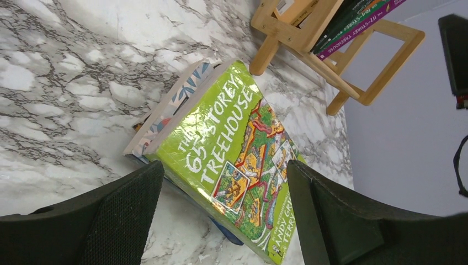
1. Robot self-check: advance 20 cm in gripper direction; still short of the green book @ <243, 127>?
No
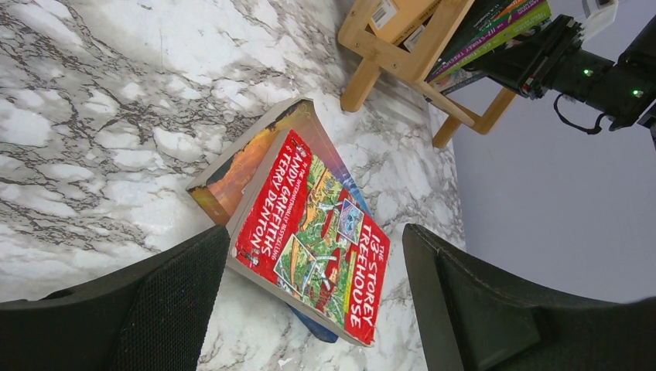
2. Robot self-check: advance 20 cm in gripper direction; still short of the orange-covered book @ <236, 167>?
No
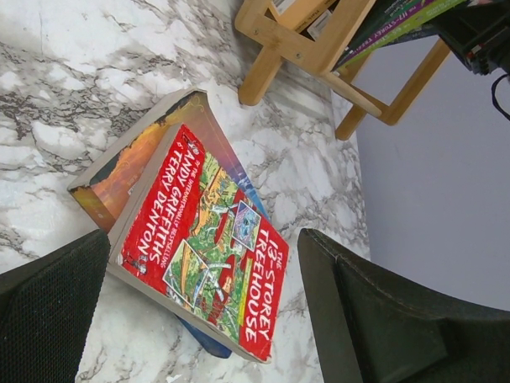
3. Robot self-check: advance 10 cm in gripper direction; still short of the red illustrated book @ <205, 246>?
No
